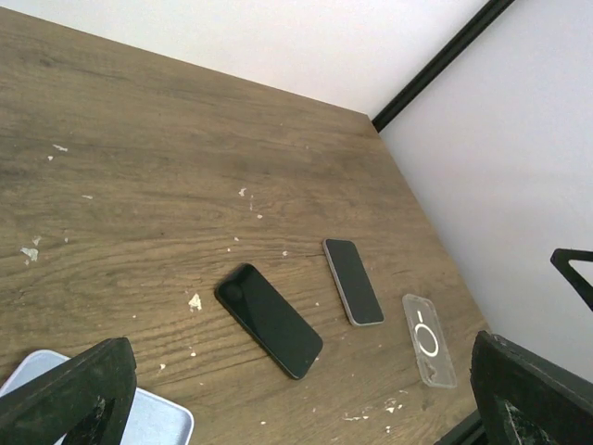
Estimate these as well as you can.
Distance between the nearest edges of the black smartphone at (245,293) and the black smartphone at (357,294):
7.7 cm
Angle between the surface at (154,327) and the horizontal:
0°
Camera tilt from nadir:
50°
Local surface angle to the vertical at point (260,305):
90°
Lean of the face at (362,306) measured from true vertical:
90°
